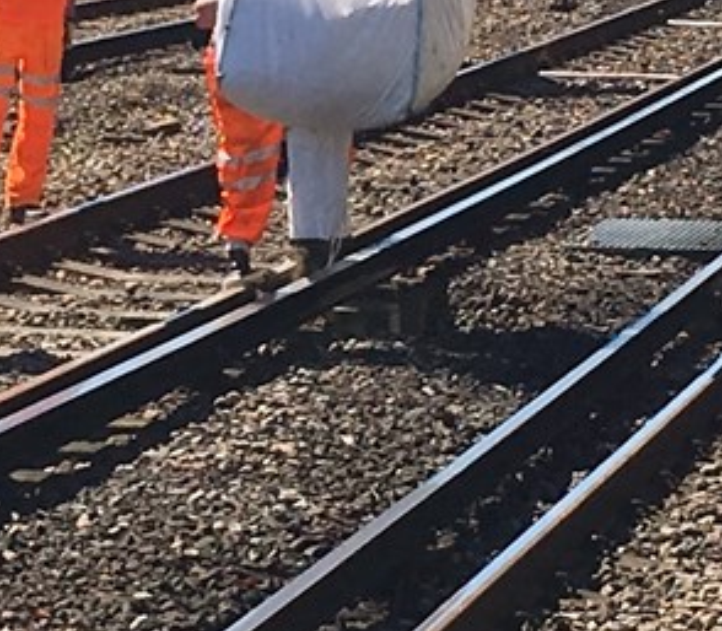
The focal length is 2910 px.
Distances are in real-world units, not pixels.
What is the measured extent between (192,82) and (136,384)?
799 centimetres

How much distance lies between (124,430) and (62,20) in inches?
137

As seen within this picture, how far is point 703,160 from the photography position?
1540 centimetres

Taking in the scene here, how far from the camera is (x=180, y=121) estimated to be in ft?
52.1

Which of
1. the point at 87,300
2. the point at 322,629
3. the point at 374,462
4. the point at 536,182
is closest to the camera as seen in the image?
the point at 322,629

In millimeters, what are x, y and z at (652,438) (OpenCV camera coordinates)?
(911, 384, 9179)

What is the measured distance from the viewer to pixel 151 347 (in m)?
10.2

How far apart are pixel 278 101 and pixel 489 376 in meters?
1.29

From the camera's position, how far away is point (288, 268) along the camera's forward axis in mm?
11312

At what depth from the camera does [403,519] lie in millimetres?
8172

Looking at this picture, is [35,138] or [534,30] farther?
[534,30]

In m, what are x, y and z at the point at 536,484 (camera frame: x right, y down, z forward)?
(0.54, 0.53, 9.09)

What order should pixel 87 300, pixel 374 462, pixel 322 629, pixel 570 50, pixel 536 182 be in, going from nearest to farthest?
pixel 322 629, pixel 374 462, pixel 87 300, pixel 536 182, pixel 570 50

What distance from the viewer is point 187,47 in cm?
1918

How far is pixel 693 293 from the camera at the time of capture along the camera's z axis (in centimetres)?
1147

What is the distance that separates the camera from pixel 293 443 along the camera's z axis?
9.30 metres

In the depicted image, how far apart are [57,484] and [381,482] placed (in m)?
0.99

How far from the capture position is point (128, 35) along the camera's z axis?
61.5 ft

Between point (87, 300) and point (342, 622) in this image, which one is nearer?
point (342, 622)

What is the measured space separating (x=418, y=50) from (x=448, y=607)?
3.79 meters

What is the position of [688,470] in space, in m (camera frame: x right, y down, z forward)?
(1.04, 0.49, 9.33)

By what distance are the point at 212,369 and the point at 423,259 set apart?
2.35m

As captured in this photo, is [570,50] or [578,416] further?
[570,50]
